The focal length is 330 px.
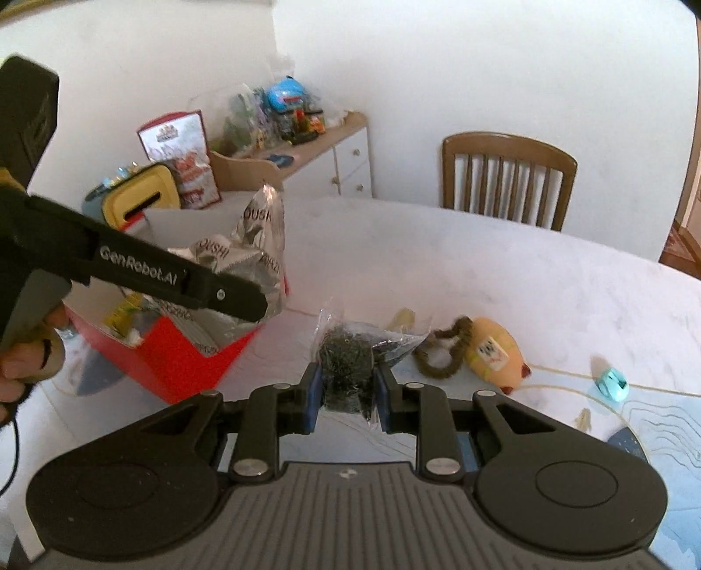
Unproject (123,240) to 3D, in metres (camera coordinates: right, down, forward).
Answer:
(-0.075, -0.018, 0.090)

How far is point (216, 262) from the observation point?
17.1 centimetres

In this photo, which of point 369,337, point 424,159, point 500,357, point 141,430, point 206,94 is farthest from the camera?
point 424,159

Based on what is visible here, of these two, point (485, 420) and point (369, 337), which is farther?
point (369, 337)

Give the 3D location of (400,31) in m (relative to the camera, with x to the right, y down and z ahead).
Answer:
(0.177, -0.876, 0.833)

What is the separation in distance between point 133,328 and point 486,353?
0.365 m

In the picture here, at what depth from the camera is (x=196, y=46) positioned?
69.1 centimetres

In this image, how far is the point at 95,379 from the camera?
32.9 cm

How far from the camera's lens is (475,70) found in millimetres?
831

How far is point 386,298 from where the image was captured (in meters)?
0.396

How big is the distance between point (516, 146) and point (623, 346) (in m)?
0.783

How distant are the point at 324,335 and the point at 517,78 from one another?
3.643 ft

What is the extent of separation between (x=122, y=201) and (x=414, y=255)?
0.538 metres

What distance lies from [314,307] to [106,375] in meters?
0.295

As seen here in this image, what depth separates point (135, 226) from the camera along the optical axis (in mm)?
441

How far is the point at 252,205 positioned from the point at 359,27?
1.114m

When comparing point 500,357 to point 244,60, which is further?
point 244,60

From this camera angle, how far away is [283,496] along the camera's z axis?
0.048m

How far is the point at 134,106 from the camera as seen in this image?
597mm

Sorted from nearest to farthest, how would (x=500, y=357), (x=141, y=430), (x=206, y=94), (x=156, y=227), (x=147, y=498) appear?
(x=147, y=498) → (x=141, y=430) → (x=500, y=357) → (x=156, y=227) → (x=206, y=94)

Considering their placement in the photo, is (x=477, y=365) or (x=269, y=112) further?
(x=269, y=112)

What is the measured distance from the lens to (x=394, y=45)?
2.873 ft

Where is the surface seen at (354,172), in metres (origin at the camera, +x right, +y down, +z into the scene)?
(0.023, -0.409, 1.068)
